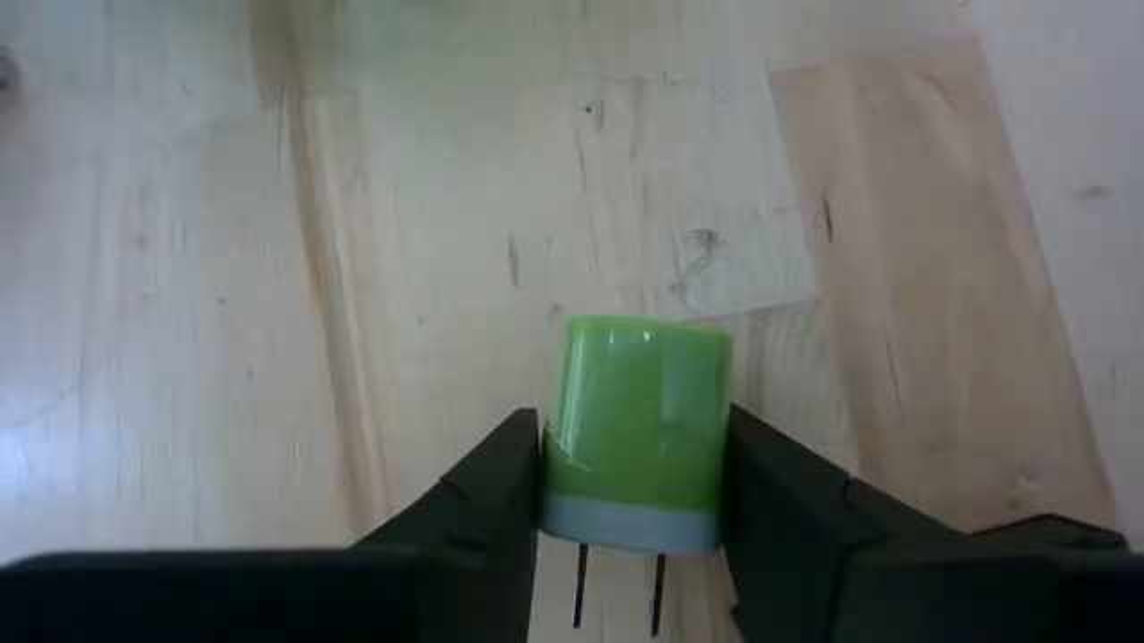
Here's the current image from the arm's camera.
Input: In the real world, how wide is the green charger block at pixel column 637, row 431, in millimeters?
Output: 26 millimeters
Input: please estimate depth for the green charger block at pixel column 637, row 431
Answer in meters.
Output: 0.082 meters
